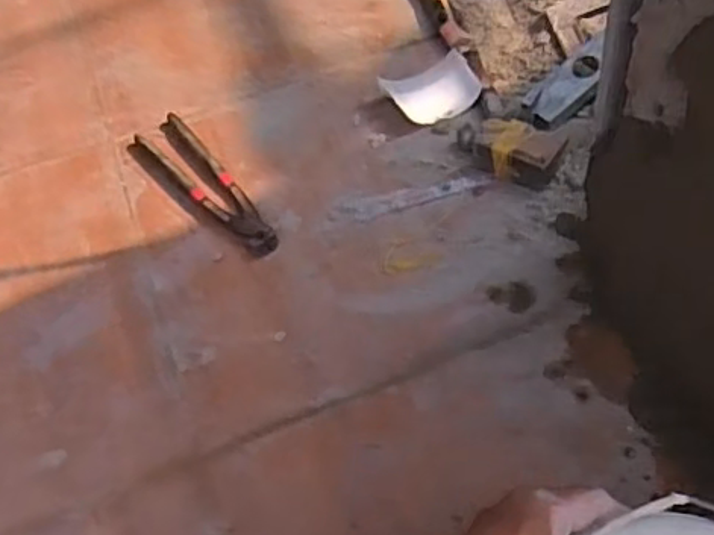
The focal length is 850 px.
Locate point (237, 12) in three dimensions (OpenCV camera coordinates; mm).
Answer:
(-136, -292, 992)

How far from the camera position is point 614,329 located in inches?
27.94

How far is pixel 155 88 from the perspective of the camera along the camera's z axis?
0.937 metres

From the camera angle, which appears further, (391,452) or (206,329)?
(206,329)

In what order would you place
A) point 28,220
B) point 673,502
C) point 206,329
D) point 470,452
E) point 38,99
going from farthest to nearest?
point 38,99
point 28,220
point 206,329
point 470,452
point 673,502

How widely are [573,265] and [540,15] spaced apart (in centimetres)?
32.0

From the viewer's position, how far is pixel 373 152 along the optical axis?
2.820 ft

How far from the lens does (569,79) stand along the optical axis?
85.7cm

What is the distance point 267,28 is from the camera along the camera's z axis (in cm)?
97.6

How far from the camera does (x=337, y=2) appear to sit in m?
0.989

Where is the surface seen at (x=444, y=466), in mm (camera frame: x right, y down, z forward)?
(69, 156, 664)

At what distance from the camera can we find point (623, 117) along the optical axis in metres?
0.613

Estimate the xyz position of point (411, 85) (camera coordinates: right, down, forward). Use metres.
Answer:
(0.056, -0.186, 0.869)

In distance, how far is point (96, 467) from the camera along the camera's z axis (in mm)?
700

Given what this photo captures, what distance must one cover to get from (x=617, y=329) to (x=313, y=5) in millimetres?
530

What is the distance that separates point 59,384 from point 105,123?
307 millimetres

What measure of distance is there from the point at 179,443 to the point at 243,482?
2.59 inches

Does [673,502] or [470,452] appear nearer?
[673,502]

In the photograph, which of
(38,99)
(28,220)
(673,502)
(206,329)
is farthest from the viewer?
(38,99)

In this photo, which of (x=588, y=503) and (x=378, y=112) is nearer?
(x=588, y=503)

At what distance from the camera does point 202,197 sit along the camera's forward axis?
2.739ft

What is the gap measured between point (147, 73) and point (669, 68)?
60.3 centimetres

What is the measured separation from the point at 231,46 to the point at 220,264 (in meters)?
0.293
